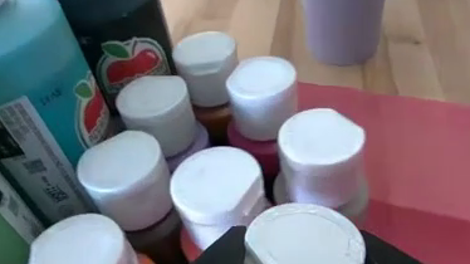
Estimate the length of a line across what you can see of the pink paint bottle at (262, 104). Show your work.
True size ≈ 4.7 cm
Opposite edges: (261, 57), (264, 179)
Size in pixels = √((264 − 261)² + (179 − 57)²) = 122 px
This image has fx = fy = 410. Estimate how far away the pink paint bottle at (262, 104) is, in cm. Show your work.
Distance from the camera = focal length × true size / size in pixels = 410 × 4.7 / 122 = 15.8 cm
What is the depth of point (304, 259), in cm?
8.5
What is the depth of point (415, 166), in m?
0.207
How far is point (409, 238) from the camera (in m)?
0.213
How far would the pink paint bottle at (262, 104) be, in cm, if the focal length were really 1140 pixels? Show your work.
Distance from the camera = focal length × true size / size in pixels = 1140 × 4.7 / 122 = 43.9 cm
